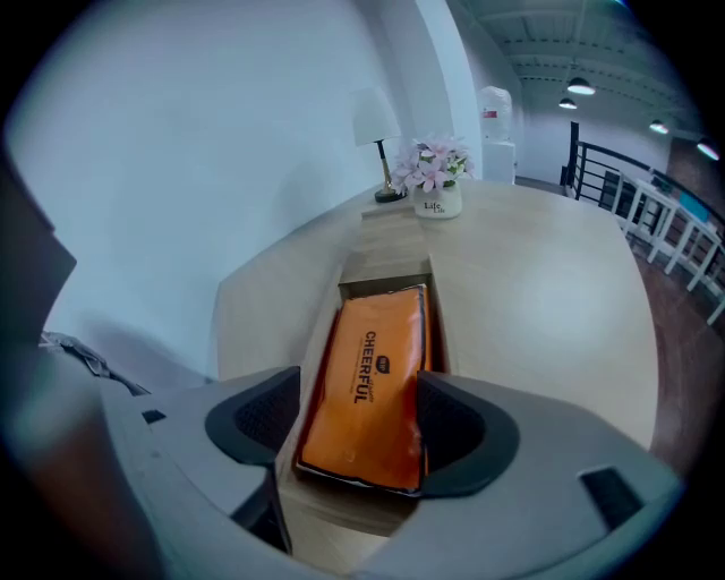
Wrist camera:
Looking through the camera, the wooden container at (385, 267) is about 194mm away.
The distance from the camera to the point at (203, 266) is 502mm.
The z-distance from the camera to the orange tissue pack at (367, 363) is 114mm.
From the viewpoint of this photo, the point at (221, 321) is 366mm away.
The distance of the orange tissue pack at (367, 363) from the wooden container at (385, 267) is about 113mm.
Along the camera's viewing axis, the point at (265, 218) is 584mm out.
